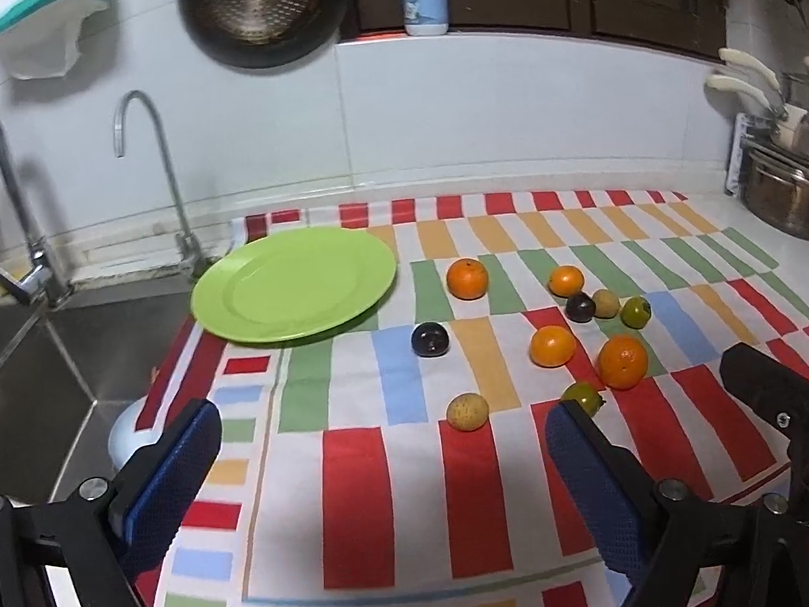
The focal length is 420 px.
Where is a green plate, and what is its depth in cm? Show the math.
Pixel: (295, 283)
Endpoints: (192, 308), (395, 260)
Span in pixels = sqrt((395 - 192)**2 + (308 - 260)**2) = 209 px
Actual span ~ 21.8 cm
Depth = focal length * actual span / span in pixels = 420 * 21.8 / 209 = 43.8 cm
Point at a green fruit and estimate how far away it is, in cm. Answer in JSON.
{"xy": [637, 310], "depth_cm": 32.0}
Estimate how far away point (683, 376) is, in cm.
27.1
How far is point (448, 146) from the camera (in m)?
0.558
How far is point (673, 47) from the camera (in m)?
0.529
